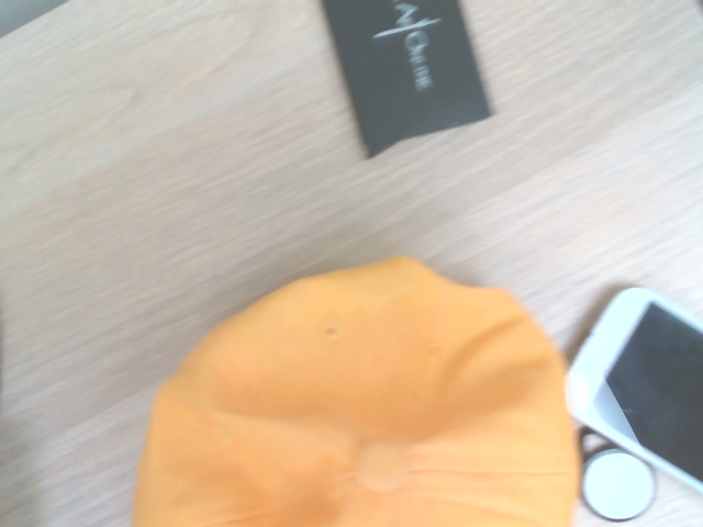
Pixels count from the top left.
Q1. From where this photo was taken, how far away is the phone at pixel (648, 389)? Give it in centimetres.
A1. The depth is 30 cm.

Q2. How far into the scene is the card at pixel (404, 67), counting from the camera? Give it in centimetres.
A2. 30 cm from the camera.

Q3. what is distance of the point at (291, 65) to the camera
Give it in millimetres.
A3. Close to 303 mm.

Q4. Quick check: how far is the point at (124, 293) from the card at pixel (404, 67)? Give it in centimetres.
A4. ~16 cm

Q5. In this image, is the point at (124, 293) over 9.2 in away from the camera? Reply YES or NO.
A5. YES

